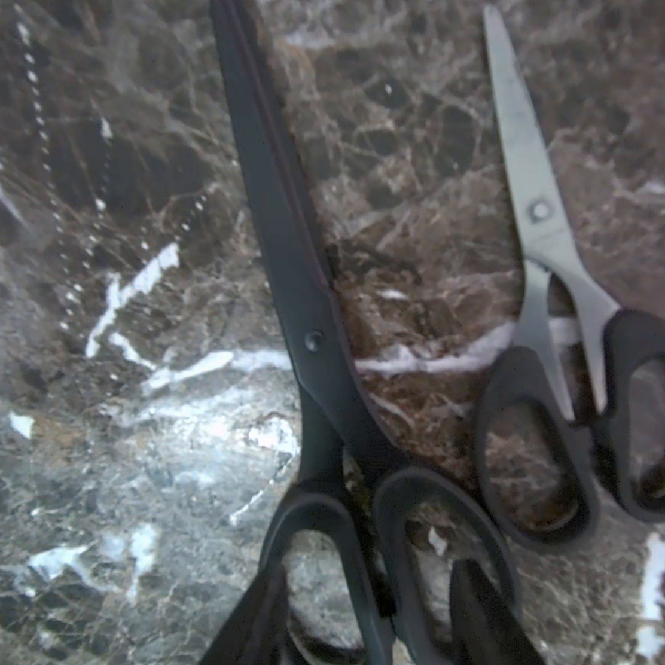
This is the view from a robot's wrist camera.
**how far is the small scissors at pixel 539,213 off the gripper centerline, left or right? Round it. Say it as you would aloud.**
Right by four centimetres

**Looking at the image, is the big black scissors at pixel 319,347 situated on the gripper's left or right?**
Left

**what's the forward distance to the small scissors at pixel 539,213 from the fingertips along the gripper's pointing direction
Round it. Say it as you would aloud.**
Three centimetres

